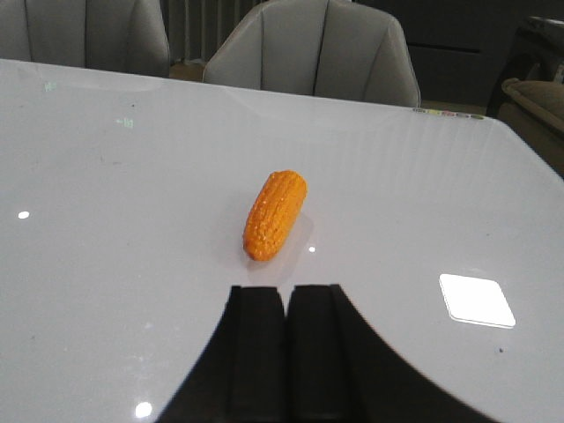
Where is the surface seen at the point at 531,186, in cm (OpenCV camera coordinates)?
(35.1, -2.1, 60.8)

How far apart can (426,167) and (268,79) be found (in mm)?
521

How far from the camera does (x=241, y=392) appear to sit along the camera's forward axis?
7.6 cm

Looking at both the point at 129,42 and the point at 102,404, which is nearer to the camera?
the point at 102,404

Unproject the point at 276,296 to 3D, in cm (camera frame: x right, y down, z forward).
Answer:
(-0.1, 2.4, 10.9)

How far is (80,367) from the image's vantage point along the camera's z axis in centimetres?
28.6

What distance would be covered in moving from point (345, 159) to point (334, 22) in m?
0.520

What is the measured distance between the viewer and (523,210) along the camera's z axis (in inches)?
21.42

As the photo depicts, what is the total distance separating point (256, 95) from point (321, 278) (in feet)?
1.779

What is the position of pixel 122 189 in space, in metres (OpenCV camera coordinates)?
(-0.177, -0.013, 0.490)

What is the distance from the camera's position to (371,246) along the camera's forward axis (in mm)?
441

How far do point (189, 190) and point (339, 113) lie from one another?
0.405 meters

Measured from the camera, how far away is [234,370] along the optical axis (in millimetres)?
81

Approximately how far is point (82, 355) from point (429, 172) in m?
0.493

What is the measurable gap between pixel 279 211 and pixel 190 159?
210mm

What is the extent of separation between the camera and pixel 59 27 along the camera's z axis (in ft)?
3.721

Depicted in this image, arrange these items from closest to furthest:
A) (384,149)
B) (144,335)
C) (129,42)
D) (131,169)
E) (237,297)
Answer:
(237,297) → (144,335) → (131,169) → (384,149) → (129,42)

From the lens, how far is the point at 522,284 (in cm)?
41.2

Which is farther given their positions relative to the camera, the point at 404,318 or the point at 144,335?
the point at 404,318

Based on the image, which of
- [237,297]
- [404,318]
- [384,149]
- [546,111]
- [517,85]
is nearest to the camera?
[237,297]

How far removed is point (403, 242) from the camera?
0.452 metres

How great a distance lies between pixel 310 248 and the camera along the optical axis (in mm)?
427
